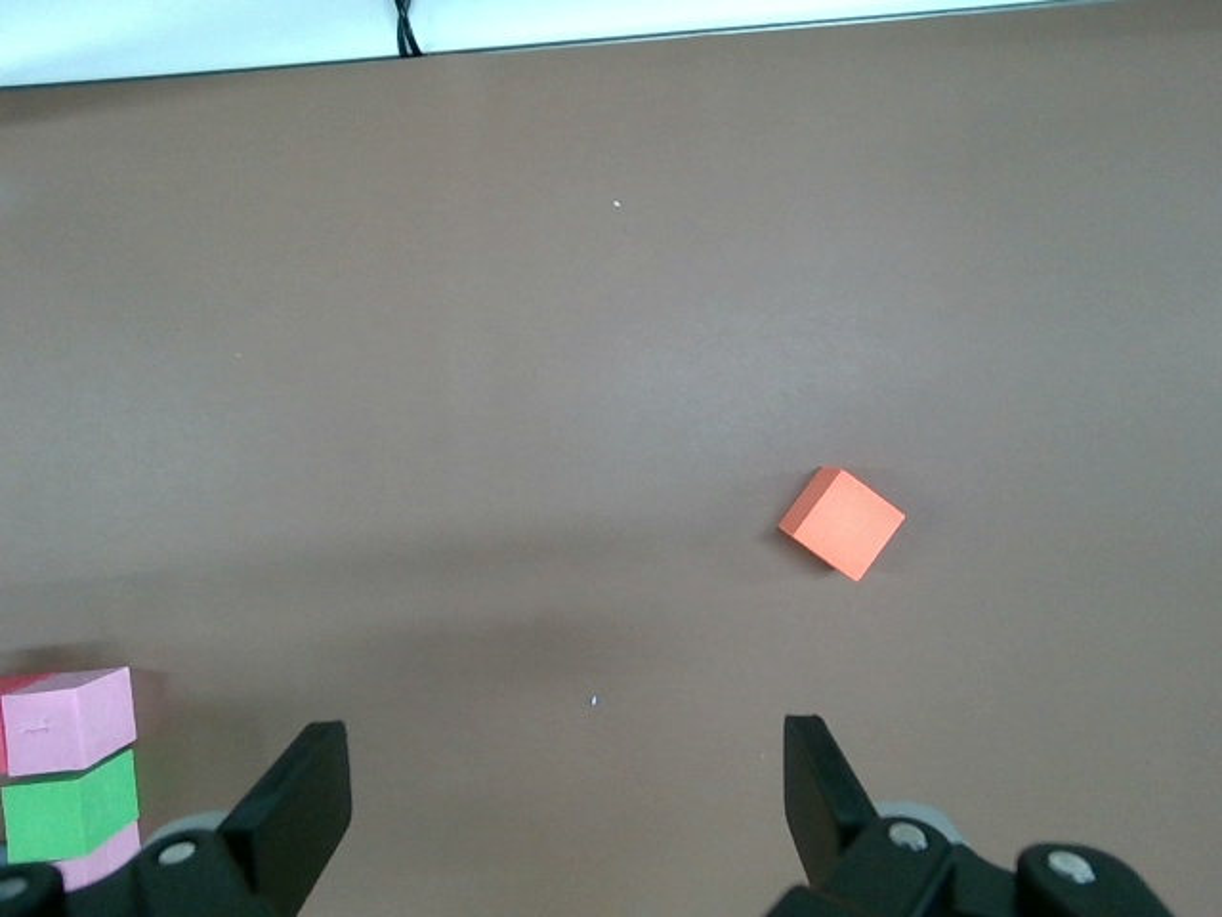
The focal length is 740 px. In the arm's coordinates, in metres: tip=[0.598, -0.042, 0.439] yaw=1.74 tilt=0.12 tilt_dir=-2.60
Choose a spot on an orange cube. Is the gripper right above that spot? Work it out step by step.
Orange cube: pixel (837, 520)
Spot straight below the gripper: (622, 532)
Gap right in the picture ≈ 0.159 m
Gap up in the picture ≈ 0.012 m
Picture right, in the arm's axes = (cos(yaw), sin(yaw)) = (cos(1.74), sin(1.74)) = (-0.168, 0.986)
Picture up, in the arm's axes = (-sin(yaw), cos(yaw)) = (-0.986, -0.168)
Move = gap right · picture right + gap up · picture up = 0.159 · (-0.168, 0.986) + 0.012 · (-0.986, -0.168) = (-0.039, 0.155) m
Target = tip + move = (0.598, -0.042) + (-0.039, 0.155) = (0.559, 0.113) m
Length of the move = √((-0.039)² + 0.155²) = 0.160 m
Lined up (within 0.02 m)? 0.160 ≥ 0.02, so no
